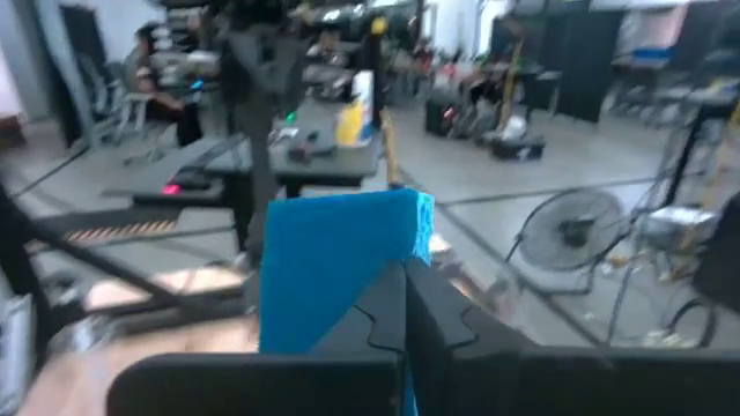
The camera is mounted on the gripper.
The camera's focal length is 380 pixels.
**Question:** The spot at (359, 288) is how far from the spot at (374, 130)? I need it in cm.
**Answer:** Looks like 120.3 cm.

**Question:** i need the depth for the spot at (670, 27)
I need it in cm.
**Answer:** Around 482.0 cm.

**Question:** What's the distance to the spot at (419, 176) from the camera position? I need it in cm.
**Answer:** That's 381.1 cm.

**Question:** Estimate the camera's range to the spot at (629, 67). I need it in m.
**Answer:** It's about 5.239 m away.

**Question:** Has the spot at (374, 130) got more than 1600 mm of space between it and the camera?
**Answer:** No.

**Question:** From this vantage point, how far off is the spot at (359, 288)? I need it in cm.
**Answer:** It's roughly 12.1 cm from the lens.

